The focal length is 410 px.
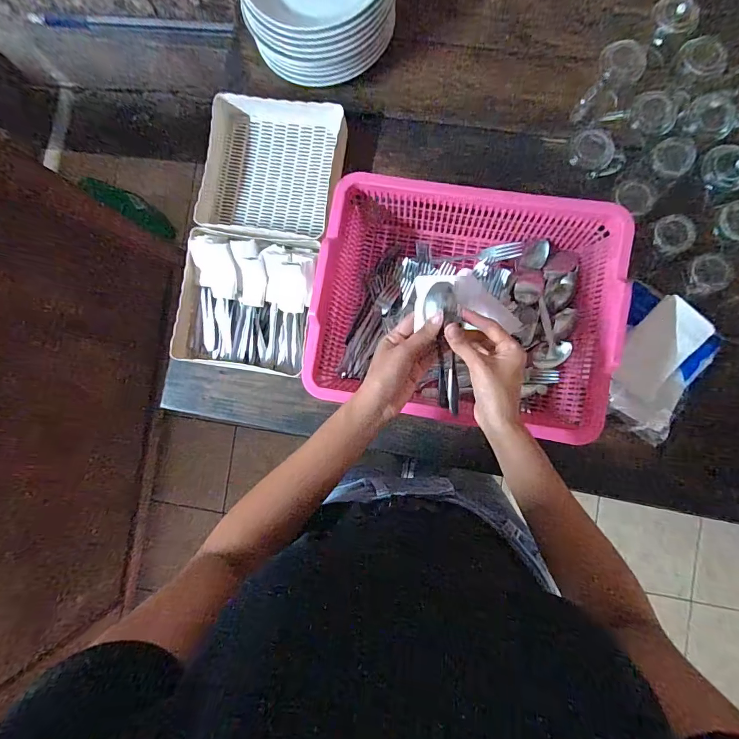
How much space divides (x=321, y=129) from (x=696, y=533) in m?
1.445

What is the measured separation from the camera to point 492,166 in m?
0.661

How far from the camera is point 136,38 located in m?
1.347

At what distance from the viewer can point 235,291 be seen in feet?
2.118

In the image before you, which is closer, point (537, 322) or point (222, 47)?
point (537, 322)

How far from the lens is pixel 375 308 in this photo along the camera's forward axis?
62.0 centimetres

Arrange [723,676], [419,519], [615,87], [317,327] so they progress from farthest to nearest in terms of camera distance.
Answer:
[723,676], [615,87], [317,327], [419,519]

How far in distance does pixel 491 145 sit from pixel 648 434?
498 mm

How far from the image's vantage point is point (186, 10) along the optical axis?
124.1cm

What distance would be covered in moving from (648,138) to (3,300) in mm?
1117

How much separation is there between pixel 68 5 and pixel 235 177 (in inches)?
47.12

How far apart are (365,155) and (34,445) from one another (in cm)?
89.7

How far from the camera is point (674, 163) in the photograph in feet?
1.802

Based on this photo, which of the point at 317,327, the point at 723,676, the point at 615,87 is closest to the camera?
the point at 317,327

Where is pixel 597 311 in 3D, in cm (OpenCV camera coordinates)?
(30.2, -7.6, 54.1)

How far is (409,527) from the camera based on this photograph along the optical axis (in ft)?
1.315

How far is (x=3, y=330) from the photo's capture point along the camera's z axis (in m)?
0.780

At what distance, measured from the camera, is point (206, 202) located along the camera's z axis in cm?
66.6

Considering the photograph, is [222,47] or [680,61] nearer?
[680,61]

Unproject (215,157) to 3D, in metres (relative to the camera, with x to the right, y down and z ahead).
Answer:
(-0.250, -0.346, 0.667)

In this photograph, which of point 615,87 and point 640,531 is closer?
point 615,87

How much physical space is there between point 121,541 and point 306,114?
118.4 cm

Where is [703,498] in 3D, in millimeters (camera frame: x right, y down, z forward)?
(469, 181, 575)
